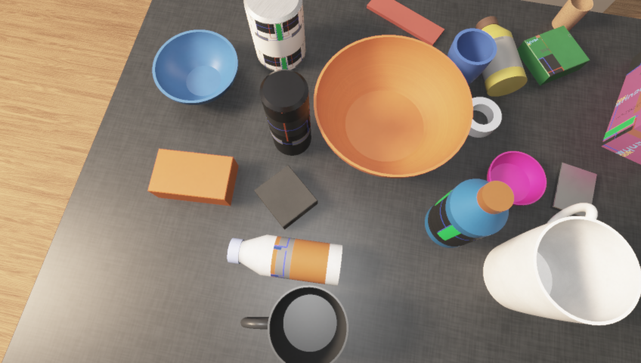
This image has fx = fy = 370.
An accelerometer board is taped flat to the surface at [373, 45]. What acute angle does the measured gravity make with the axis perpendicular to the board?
73 degrees.
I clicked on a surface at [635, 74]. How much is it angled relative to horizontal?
90 degrees.
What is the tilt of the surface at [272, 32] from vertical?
0 degrees.
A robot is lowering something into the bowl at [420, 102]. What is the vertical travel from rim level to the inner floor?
6.6 cm.
